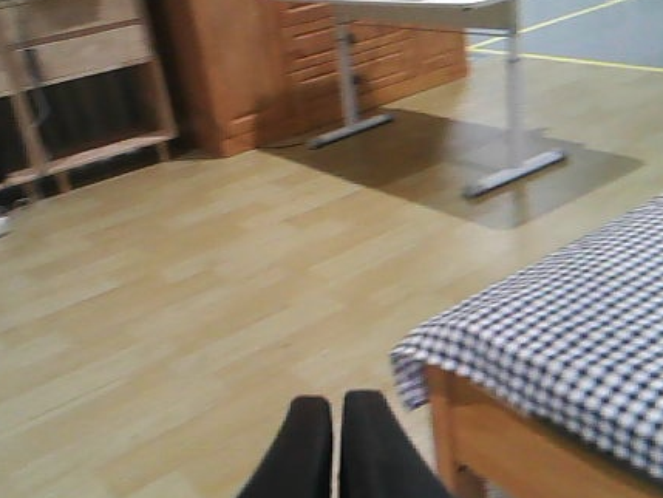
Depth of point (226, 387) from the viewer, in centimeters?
181.0 cm
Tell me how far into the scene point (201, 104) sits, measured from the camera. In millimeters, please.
3390 mm
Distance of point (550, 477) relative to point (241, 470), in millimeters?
733 mm
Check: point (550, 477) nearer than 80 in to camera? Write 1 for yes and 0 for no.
1
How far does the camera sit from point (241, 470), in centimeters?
153.5 cm
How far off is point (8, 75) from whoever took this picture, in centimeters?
296.6 cm
